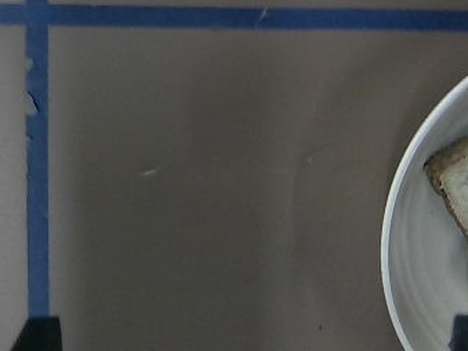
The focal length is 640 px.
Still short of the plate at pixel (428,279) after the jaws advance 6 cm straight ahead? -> yes
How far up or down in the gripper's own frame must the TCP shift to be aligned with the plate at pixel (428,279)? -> Move the gripper 4.2 cm down.
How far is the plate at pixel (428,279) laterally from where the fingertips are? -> It's 9.4 cm to the right.
